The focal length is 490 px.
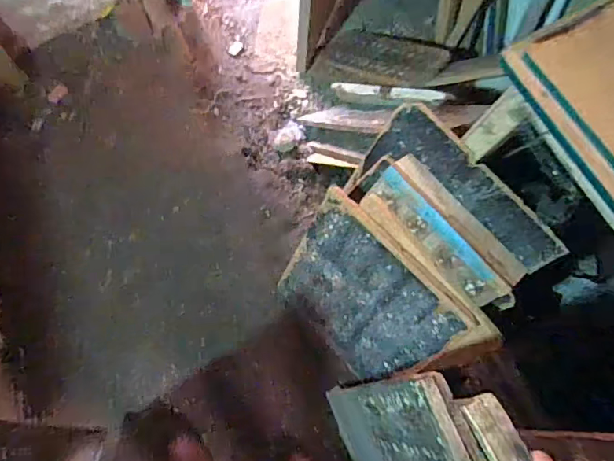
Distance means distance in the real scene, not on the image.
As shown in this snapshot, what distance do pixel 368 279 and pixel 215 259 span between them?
0.493 metres

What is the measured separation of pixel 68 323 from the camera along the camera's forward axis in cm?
145.2

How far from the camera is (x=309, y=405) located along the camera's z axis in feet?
4.400

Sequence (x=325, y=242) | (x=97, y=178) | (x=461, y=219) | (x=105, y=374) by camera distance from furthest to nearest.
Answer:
(x=97, y=178) > (x=105, y=374) > (x=325, y=242) > (x=461, y=219)

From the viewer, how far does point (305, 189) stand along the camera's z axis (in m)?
1.526

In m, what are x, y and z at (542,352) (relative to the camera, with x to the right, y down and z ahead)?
(0.649, 0.335, 1.420)

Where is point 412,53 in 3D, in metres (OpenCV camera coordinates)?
(0.320, -0.540, 1.492)

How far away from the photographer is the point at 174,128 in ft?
5.321

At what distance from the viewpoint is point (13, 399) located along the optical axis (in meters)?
1.360

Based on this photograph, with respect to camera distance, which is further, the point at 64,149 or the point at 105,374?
the point at 64,149

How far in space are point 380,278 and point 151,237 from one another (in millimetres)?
717

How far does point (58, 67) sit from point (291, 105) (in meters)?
0.816

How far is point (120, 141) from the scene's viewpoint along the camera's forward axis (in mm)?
1609

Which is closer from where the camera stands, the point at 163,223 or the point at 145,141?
the point at 163,223

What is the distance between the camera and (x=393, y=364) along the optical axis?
1198 millimetres

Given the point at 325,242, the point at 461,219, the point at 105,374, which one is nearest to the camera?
the point at 461,219

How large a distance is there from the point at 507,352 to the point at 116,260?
1.175m

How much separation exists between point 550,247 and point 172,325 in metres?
0.979

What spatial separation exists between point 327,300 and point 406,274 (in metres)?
0.305

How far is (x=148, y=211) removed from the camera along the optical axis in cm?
148.1

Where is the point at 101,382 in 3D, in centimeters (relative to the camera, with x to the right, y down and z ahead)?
(-56.5, 41.8, 136.0)

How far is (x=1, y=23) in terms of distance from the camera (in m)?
1.452
